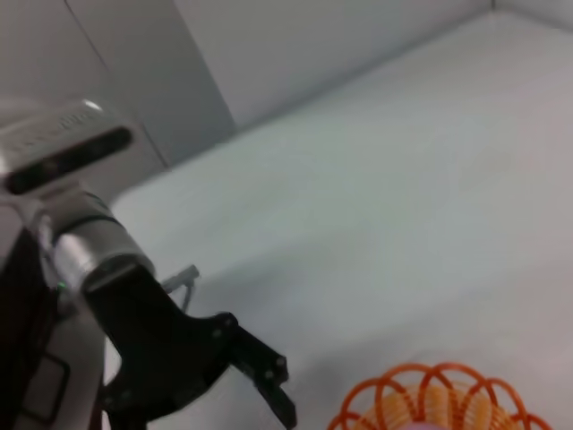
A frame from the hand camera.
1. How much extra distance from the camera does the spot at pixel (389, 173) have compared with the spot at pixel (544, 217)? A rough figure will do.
The gap is 129mm.
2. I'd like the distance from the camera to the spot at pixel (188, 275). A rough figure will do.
Somewhere near 536mm.
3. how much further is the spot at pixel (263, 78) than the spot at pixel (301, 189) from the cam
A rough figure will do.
Roughly 139mm farther from the camera.
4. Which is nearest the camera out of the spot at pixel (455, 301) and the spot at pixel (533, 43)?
It looks like the spot at pixel (455, 301) is nearer.
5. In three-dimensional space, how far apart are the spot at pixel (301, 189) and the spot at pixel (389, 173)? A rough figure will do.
Straight line: 101mm.
